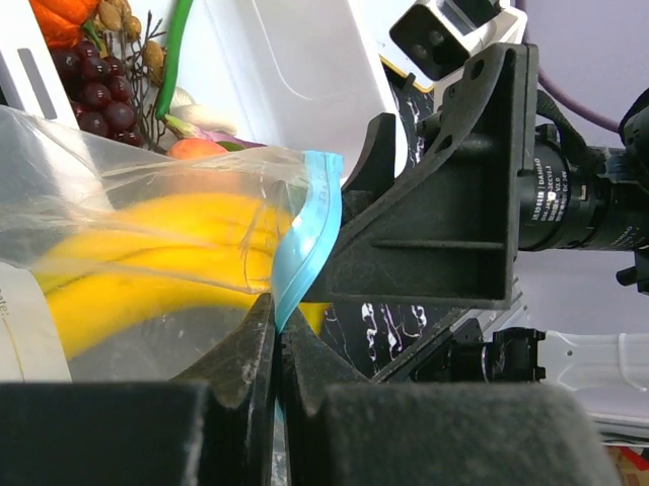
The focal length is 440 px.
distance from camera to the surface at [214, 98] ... 45.5 centimeters
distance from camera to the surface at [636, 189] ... 22.4 centimeters
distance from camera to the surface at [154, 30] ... 41.4 centimeters
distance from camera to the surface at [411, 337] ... 62.3 centimeters
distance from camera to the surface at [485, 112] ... 17.8 centimeters
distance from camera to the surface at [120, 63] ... 33.4 centimeters
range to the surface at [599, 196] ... 22.1 centimeters
